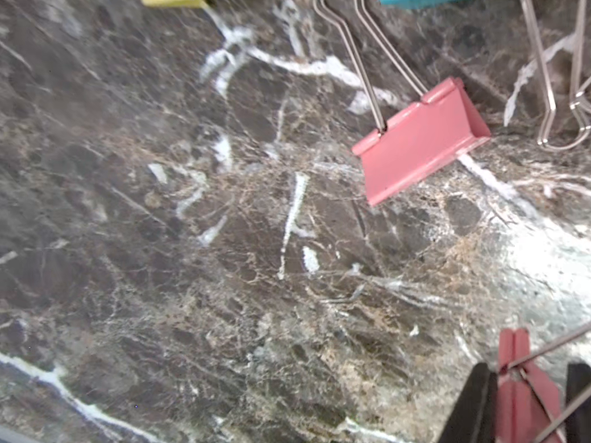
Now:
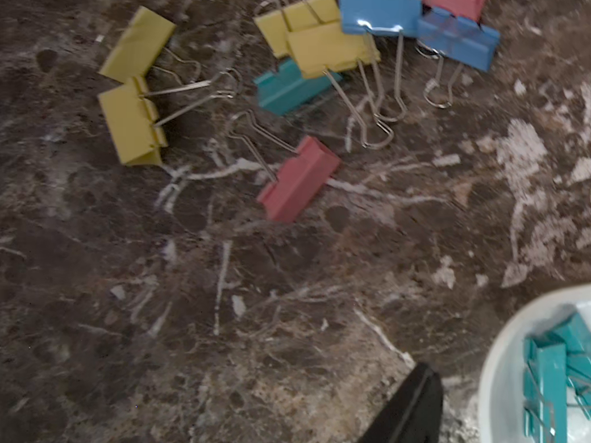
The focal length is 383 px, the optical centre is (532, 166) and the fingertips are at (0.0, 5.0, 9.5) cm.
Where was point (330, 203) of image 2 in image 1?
[457, 191]
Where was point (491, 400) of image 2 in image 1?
out of view
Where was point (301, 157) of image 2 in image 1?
[432, 107]
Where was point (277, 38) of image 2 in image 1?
out of view
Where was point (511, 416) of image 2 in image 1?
out of view
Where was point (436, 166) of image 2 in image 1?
out of view
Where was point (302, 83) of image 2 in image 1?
out of view
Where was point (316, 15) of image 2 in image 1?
out of view
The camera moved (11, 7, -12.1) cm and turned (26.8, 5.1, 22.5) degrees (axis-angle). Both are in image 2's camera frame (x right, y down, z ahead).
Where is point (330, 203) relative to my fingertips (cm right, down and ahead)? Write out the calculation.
Match in image 1: (457, 191)
Lens distortion: small
With the camera's turn undone = (457, 191) rotated by (-26.8, -5.1, -22.5) degrees = (463, 433)
Shift in y = 433 - 203 = 230 px
Pixels from centre = 433 - 166 = 267 px
Depth = (focal length · move down - pixels from centre · move ahead) / shift = (383 · 7 - 267 · (-12.1)) / 230 = (2681 - (-3230.7)) / 230 = 5911.7 / 230 = 25.7 cm
Right of the camera ≈ -13.5 cm
Down from the camera ≈ 2.3 cm
Offset = (right, down, depth) - fingertips = (-13.5, 2.3, 25.7) - (0.0, 5.0, 9.5) = (-13.5, -2.7, 16.2) cm
If I closed now, would that point be between the fingertips? no
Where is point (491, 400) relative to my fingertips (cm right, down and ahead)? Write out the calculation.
Match in image 1: out of view, so can't triangulate
Depth by eye ≈ 17.5 cm
Right of the camera ≈ -1.9 cm
Down from the camera ≈ 10.0 cm
Offset = (right, down, depth) - fingertips = (-1.9, 10.0, 17.5) - (0.0, 5.0, 9.5) = (-1.9, 5.0, 8.0) cm
If I closed now, would that point be between the fingertips? no
